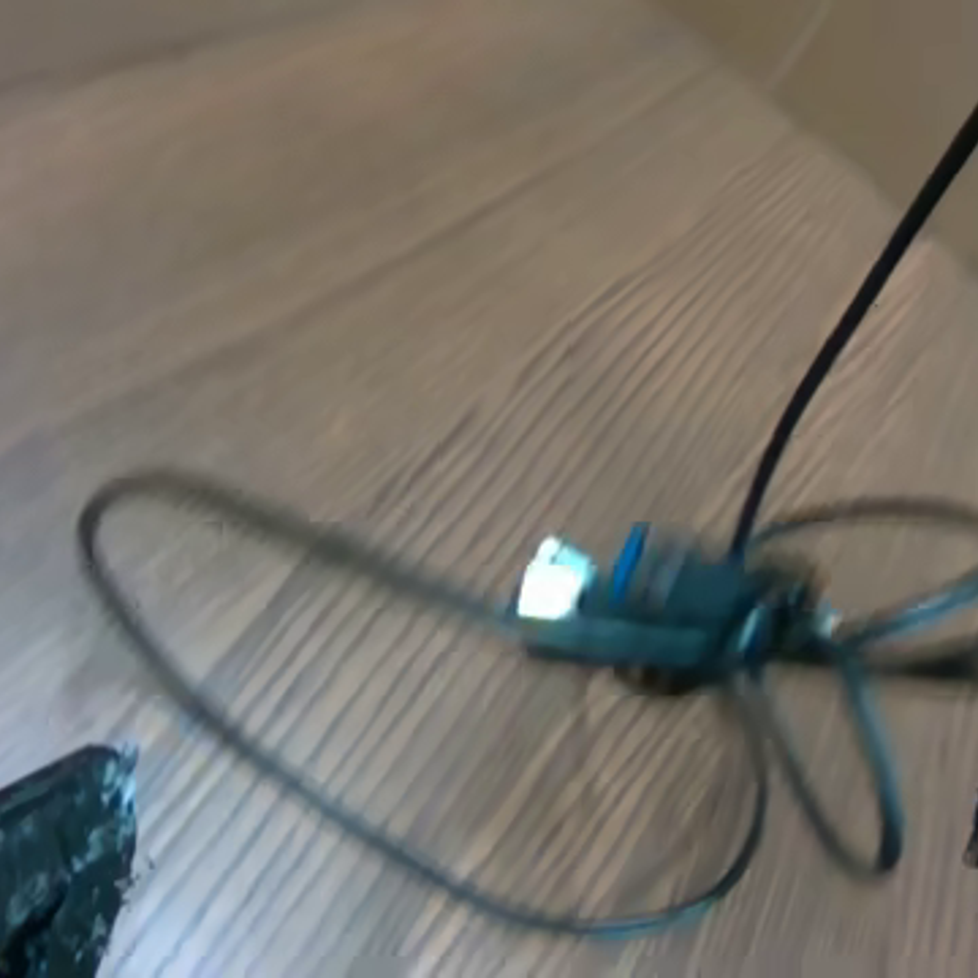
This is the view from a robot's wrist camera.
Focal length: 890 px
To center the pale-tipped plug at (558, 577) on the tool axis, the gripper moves 0.6 centimetres to the left and 13.2 centimetres down.
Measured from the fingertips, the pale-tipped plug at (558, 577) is 29.1 centimetres away.
